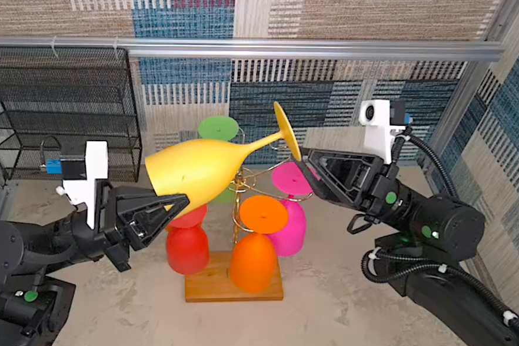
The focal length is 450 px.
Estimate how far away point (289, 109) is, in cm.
113.9
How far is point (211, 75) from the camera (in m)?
1.06
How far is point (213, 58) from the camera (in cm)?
103.0
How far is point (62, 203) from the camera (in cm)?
116.8
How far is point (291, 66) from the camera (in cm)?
104.9
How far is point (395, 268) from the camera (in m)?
0.60
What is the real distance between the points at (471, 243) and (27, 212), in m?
0.98
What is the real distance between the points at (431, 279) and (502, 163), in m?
0.59
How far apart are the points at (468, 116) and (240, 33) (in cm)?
60.2
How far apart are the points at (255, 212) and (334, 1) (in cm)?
52.8
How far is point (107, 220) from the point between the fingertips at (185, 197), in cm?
9.3
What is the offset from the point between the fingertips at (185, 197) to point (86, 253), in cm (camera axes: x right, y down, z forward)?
-11.5, 6.5, 0.2
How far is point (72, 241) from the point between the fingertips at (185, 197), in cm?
13.8
